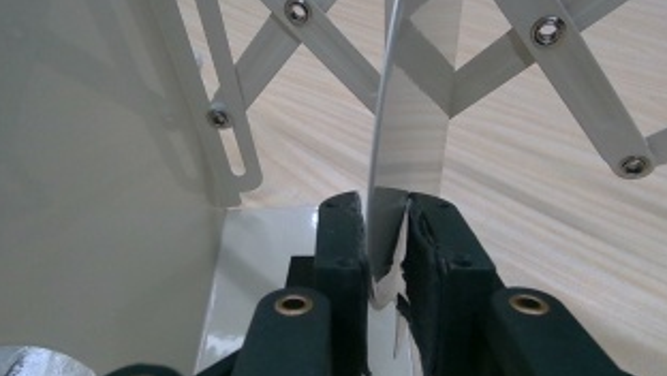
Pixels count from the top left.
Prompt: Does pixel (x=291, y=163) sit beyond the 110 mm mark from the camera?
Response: Yes

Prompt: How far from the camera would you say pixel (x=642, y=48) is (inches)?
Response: 12.4 in

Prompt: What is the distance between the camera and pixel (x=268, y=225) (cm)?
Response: 22.6 cm

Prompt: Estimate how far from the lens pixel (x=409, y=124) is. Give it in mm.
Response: 93 mm

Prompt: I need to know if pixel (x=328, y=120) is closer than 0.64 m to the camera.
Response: Yes

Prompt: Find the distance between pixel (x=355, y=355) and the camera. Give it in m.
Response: 0.077 m

